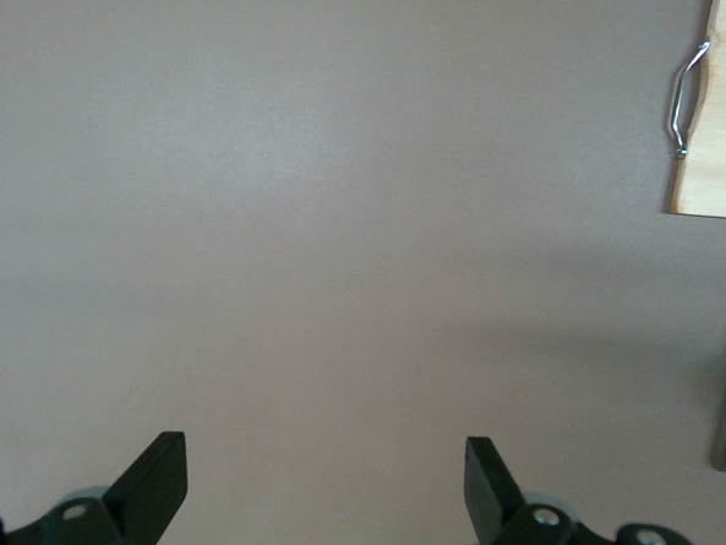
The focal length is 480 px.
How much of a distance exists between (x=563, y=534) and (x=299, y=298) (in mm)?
508

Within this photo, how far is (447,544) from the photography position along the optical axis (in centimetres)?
62.8

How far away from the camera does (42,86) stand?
22.88 inches

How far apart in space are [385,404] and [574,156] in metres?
0.372

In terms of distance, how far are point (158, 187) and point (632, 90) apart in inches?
21.95

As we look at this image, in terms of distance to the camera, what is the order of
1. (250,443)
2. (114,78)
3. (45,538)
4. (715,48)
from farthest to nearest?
(250,443), (114,78), (715,48), (45,538)

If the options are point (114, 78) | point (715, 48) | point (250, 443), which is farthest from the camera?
point (250, 443)

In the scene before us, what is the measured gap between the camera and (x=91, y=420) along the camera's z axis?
2.142ft

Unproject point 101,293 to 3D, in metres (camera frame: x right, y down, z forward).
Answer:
(-0.347, 0.028, 0.620)

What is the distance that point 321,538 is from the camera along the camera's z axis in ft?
2.121

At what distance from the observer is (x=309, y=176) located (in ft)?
1.861

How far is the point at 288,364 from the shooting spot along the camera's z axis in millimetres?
609

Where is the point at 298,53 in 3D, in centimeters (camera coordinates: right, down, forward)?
(-7.4, -25.0, 54.5)

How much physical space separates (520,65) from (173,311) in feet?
1.679

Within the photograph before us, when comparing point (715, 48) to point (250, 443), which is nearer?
point (715, 48)

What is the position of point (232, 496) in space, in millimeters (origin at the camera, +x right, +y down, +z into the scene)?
(-183, 313, 650)

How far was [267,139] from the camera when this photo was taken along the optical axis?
1.852ft

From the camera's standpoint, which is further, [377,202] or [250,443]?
[250,443]

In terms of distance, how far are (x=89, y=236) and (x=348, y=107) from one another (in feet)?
1.218

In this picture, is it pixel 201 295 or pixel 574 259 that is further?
pixel 201 295

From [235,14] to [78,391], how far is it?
53.5 centimetres

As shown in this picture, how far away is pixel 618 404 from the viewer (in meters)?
0.574

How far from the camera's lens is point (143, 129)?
577 millimetres
